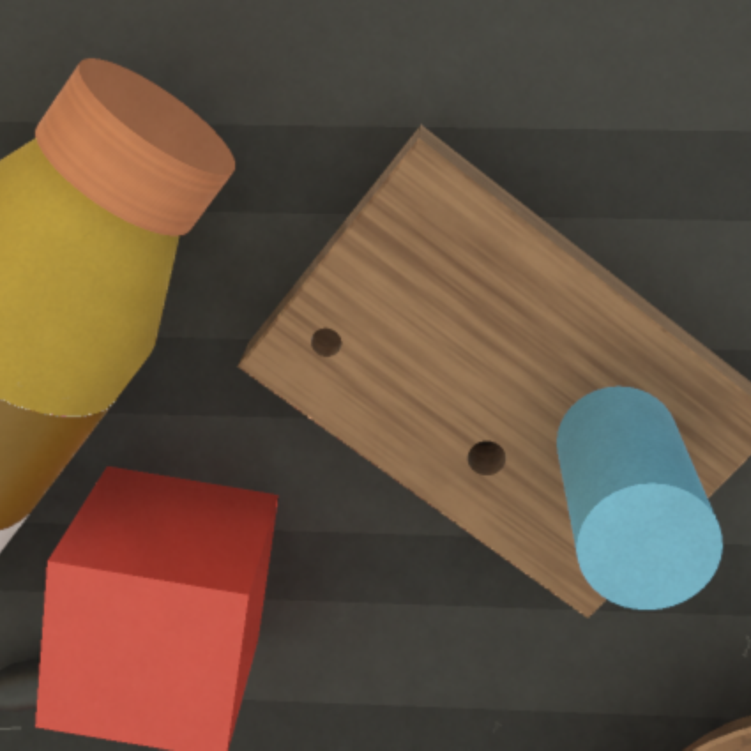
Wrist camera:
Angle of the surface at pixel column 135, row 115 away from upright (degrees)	0 deg
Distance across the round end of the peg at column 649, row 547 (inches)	1 inch
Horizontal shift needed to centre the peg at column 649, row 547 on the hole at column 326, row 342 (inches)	2 inches
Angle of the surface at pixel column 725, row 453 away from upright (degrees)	90 deg
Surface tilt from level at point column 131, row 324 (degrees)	62 deg
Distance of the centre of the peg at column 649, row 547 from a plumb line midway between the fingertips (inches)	2 inches
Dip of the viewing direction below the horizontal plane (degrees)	67 deg
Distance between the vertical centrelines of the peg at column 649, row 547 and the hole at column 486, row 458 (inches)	1 inch
